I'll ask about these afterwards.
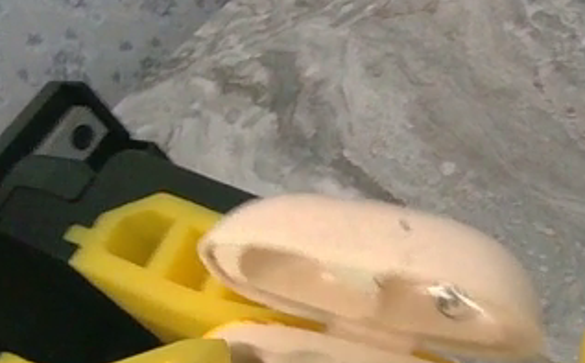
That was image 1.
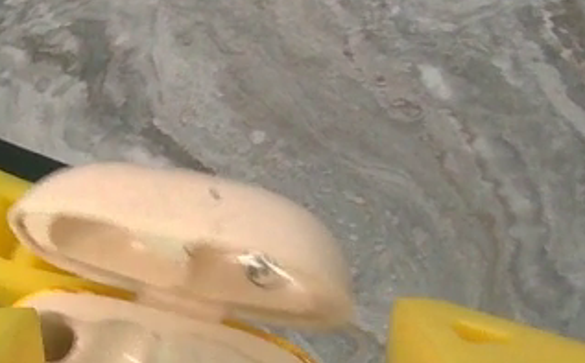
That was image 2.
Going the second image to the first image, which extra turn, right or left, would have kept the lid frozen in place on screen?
right
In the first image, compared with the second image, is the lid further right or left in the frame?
right
